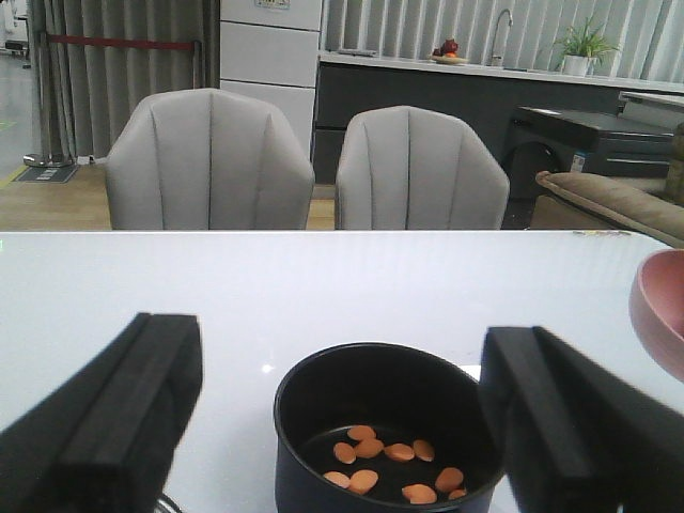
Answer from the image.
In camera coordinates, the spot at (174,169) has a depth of 129 cm.
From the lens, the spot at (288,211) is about 132 cm away.
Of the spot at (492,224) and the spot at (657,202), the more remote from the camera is the spot at (657,202).
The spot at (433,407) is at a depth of 45 cm.
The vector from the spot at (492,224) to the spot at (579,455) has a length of 137 cm.
